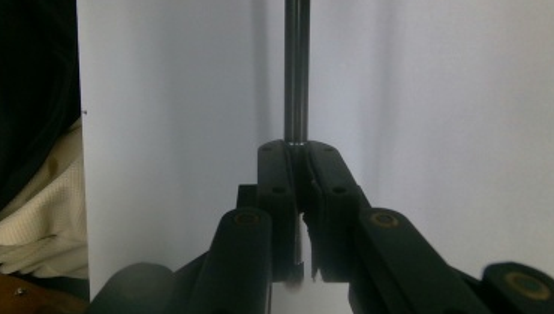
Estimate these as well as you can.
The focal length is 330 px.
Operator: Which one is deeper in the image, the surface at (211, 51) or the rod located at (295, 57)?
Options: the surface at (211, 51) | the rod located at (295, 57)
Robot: the surface at (211, 51)
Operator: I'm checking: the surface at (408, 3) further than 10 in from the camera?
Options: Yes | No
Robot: No
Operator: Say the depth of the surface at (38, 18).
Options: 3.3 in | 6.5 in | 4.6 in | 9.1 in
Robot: 9.1 in
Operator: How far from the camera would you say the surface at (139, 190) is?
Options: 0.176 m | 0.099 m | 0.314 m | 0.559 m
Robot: 0.176 m
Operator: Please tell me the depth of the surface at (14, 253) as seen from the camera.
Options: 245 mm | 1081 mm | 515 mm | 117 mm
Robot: 245 mm
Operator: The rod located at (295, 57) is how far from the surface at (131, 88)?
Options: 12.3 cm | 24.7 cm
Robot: 12.3 cm
